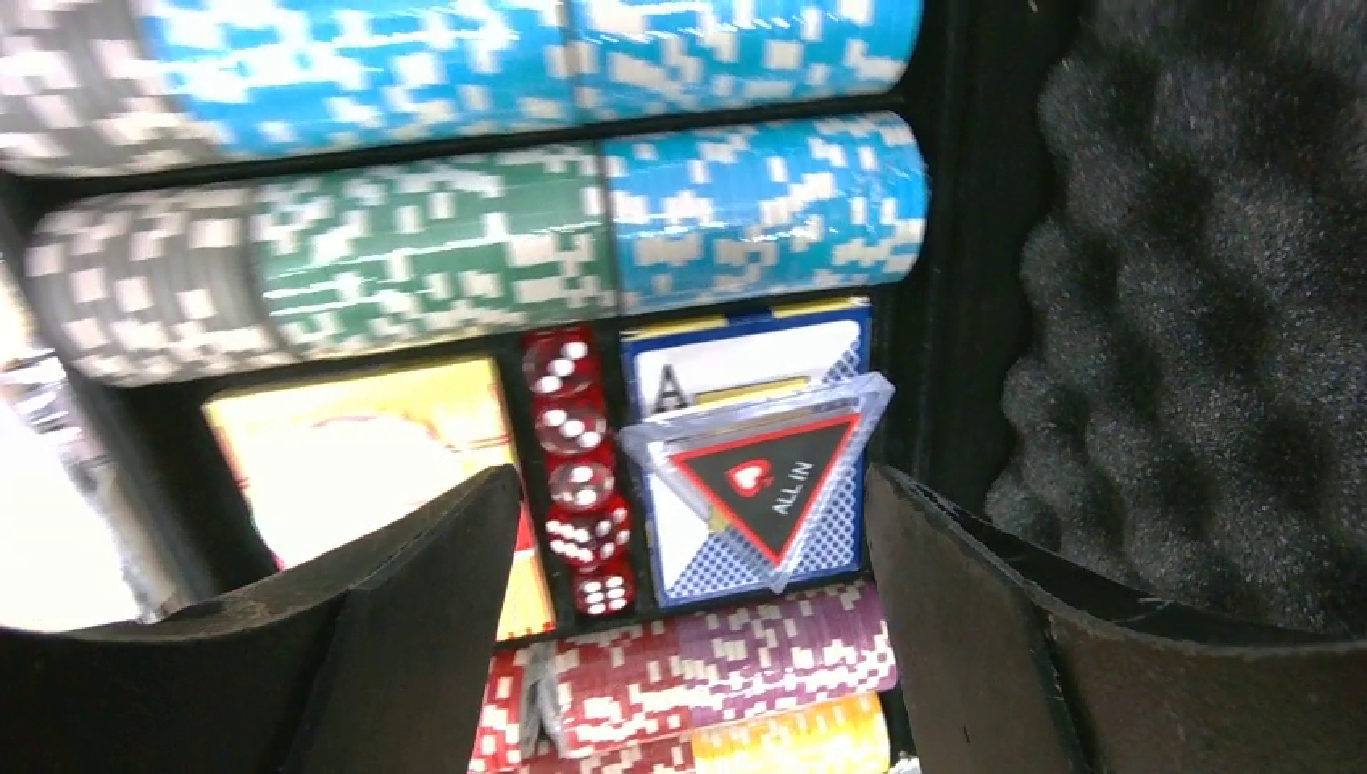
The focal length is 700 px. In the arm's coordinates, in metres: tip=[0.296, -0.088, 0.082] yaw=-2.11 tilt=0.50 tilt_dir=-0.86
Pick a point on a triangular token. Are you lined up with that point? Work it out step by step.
Triangular token: pixel (761, 474)
Where the gripper would land: (665, 451)
Offset right in the image ≈ 0.026 m
Offset up in the image ≈ -0.008 m
Image right, in the arm's axes = (cos(yaw), sin(yaw)) = (cos(-2.11), sin(-2.11)) = (-0.513, -0.858)
Image up, in the arm's axes = (-sin(yaw), cos(yaw)) = (0.858, -0.513)
Move = offset right × image right + offset up × image up = 0.026 × (-0.513, -0.858) + (-0.008) × (0.858, -0.513) = (-0.020, -0.018) m
Target = tip + move = (0.296, -0.088) + (-0.020, -0.018) = (0.276, -0.106) m
Distance to move = √((-0.020)² + (-0.018)²) = 0.027 m
Lined up (within 0.02 m)? 0.027 ≥ 0.02, so no
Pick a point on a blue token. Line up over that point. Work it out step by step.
Blue token: pixel (315, 76)
Where the gripper would land: (665, 451)
Offset right in the image ≈ -0.064 m
Offset up in the image ≈ 0.086 m
Image right, in the arm's axes = (cos(yaw), sin(yaw)) = (cos(-2.11), sin(-2.11)) = (-0.513, -0.858)
Image up, in the arm's axes = (-sin(yaw), cos(yaw)) = (0.858, -0.513)
Move = offset right × image right + offset up × image up = -0.064 × (-0.513, -0.858) + 0.086 × (0.858, -0.513) = (0.107, 0.011) m
Target = tip + move = (0.296, -0.088) + (0.107, 0.011) = (0.403, -0.077) m
Distance to move = √(0.107² + 0.011²) = 0.108 m
Lined up before the move (within 0.02 m)? 0.108 ≥ 0.02, so no
